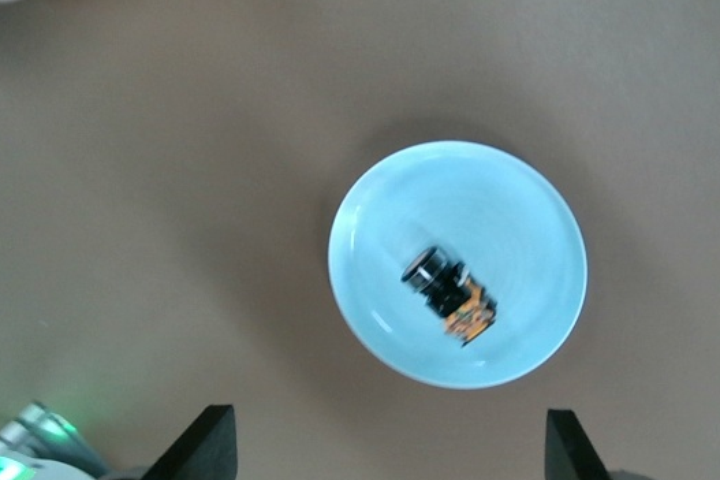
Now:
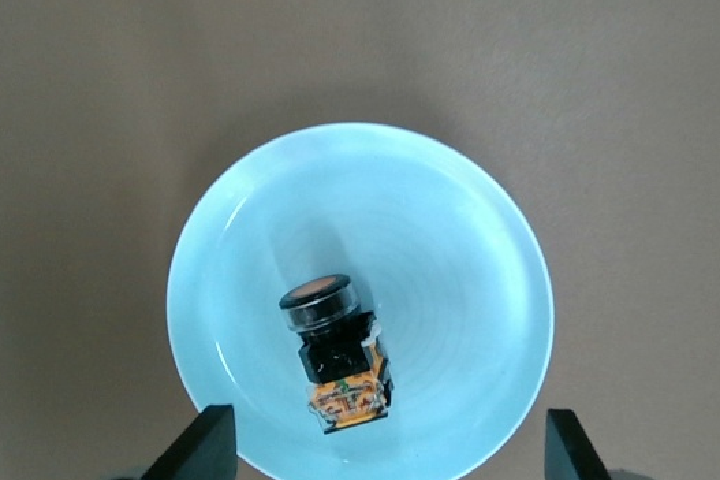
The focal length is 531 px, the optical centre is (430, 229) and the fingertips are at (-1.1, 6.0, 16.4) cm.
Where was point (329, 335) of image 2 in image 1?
[437, 286]
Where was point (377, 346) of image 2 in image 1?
[472, 281]
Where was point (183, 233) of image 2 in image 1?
[329, 260]
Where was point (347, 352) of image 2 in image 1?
[452, 292]
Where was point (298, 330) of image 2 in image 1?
[418, 291]
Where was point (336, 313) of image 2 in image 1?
[435, 272]
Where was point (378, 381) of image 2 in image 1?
[481, 302]
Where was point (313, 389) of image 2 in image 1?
[443, 323]
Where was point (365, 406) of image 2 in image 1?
[479, 321]
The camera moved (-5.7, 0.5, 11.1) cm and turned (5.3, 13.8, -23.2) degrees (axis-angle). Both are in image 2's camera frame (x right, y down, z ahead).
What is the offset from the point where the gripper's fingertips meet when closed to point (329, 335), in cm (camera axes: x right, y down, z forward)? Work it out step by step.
In image 1: (437, 286)
Lens distortion: small
Corrected for the turn = (437, 286) rotated by (-5.3, -13.8, 23.2) degrees = (275, 309)
Shift in x = 275 − 329 = -54 px
Pixels from centre = 275 − 430 = -155 px
Depth = (focal length × move right − pixels from centre × move ahead) / shift = (531 × (-5.7) − (-155) × 11.1) / (-54) = (-3026.7 − (-1720.5)) / (-54) = -1306.2 / (-54) = 24.2 cm
Right of the camera = (x − centre x) × depth / focal length = (329 − 430) × 24.2 / 531 = -4.6 cm
Down from the camera = (y − centre y) × depth / focal length = (335 − 229) × 24.2 / 531 = 4.8 cm
From the fingertips = (right, down, depth) − fingertips = (-4.6, 4.8, 24.2) − (-1.1, 6.0, 16.4) = (-3.5, -1.2, 7.8) cm
Between the fingers? no
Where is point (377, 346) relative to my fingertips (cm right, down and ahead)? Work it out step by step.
In image 1: (472, 281)
Lens distortion: small
Corrected for the turn = (472, 281) rotated by (-5.3, -13.8, 23.2) degrees = (311, 318)
Shift in x = 311 − 377 = -66 px
Pixels from centre = 311 − 430 = -119 px
Depth = (focal length × move right − pixels from centre × move ahead) / shift = (531 × (-5.7) − (-119) × 11.1) / (-66) = (-3026.7 − (-1320.9)) / (-66) = -1705.8 / (-66) = 25.8 cm
Right of the camera = (x − centre x) × depth / focal length = (377 − 430) × 25.8 / 531 = -2.6 cm
Down from the camera = (y − centre y) × depth / focal length = (346 − 229) × 25.8 / 531 = 5.7 cm
From the fingertips = (right, down, depth) − fingertips = (-2.6, 5.7, 25.8) − (-1.1, 6.0, 16.4) = (-1.5, -0.3, 9.4) cm
Between the fingers? no
